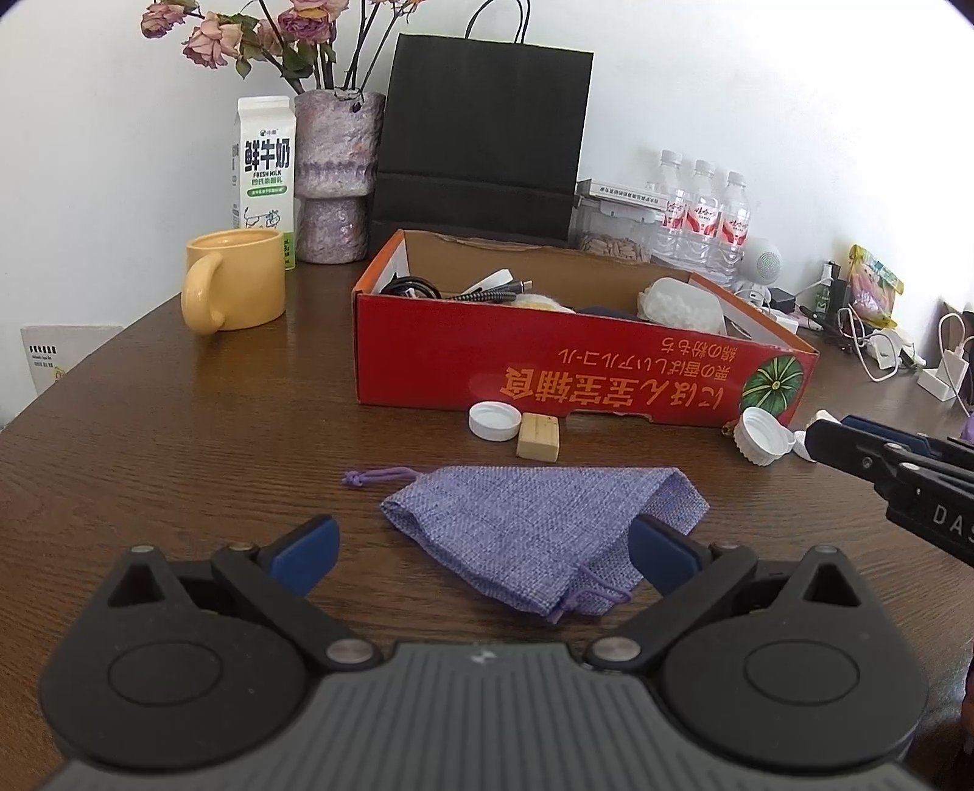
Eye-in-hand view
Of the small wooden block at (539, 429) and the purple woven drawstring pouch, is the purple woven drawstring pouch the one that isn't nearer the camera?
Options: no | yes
no
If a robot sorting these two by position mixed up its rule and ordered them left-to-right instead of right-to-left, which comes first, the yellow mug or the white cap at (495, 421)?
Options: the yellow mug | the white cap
the yellow mug
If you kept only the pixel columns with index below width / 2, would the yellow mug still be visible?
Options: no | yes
yes
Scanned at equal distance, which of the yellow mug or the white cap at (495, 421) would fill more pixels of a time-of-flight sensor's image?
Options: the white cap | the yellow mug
the yellow mug
